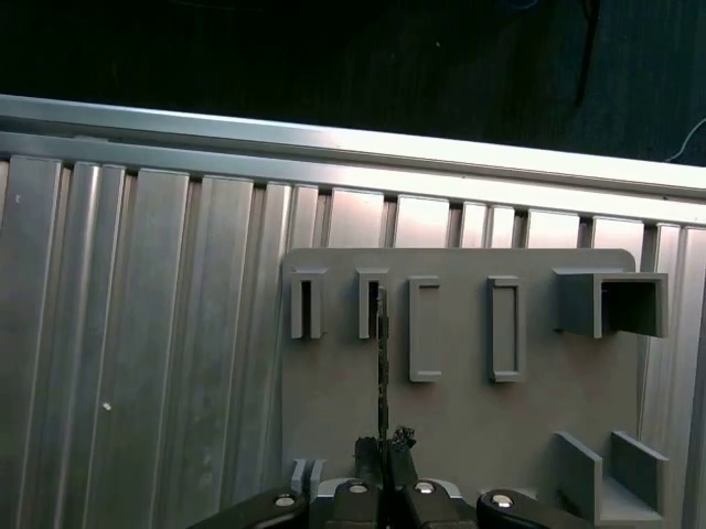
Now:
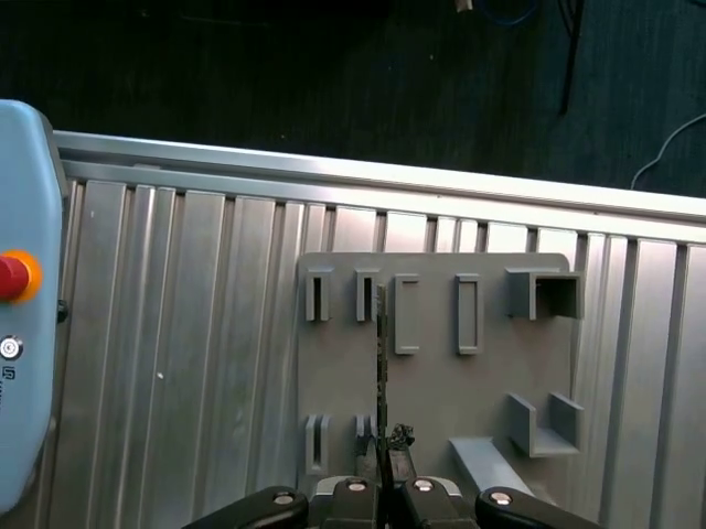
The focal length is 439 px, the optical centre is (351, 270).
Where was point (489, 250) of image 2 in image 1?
[530, 245]
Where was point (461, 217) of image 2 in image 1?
[494, 203]
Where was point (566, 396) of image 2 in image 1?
[635, 438]
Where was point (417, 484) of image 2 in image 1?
on the gripper
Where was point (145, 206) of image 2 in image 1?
[86, 189]
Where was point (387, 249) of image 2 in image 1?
[399, 244]
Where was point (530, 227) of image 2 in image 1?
[582, 215]
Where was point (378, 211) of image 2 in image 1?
[387, 194]
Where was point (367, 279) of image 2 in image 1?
[373, 283]
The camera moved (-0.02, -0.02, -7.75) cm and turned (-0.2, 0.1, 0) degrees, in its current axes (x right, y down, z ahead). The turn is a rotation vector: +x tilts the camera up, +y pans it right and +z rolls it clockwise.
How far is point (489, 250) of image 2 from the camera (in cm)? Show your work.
Match in image 1: (530, 245)
Lens distortion: small
Without the rotation = (530, 245) rotated by (0.2, -0.1, 0) degrees = (529, 243)
Shift in x = 529 - 489 = 40 px
Pixels from centre = 529 - 351 = 178 px
Depth = (focal length × move right - pixels from centre × move ahead) / shift = (439 × (-0.02) - 178 × (-7.75)) / 40 = (-8.78 - (-1379.5)) / 40 = 1370.72 / 40 = 34.3 cm
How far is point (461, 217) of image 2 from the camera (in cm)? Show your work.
Match in image 1: (494, 203)
Lens distortion: small
Without the rotation = (494, 203) rotated by (0.2, -0.1, 0) degrees = (493, 201)
Shift in x = 493 - 461 = 32 px
Pixels from centre = 493 - 351 = 142 px
Depth = (focal length × move right - pixels from centre × move ahead) / shift = (439 × (-0.02) - 142 × (-7.75)) / 32 = (-8.78 - (-1100.5)) / 32 = 1091.72 / 32 = 34.1 cm
